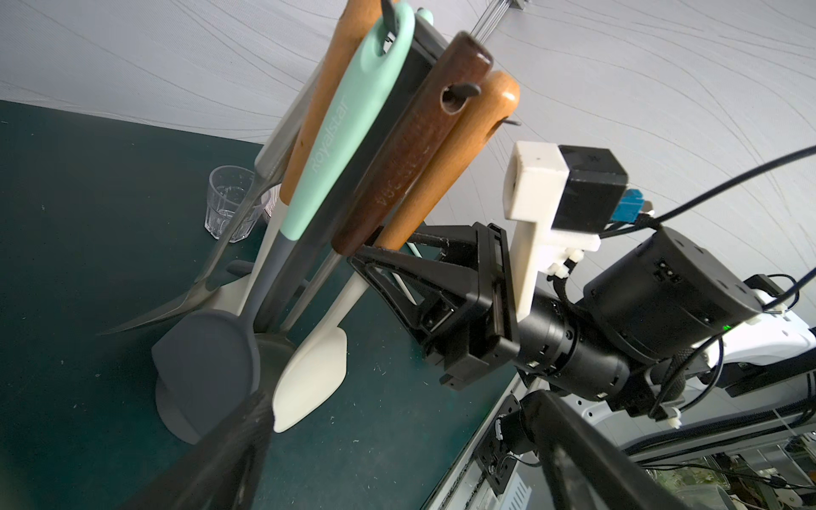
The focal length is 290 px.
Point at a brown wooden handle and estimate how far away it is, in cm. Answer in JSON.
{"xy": [423, 126], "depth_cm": 11.3}
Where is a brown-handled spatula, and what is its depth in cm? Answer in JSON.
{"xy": [398, 163], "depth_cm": 12.2}
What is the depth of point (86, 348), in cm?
29.3
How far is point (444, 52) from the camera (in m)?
0.11
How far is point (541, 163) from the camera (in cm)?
12.0
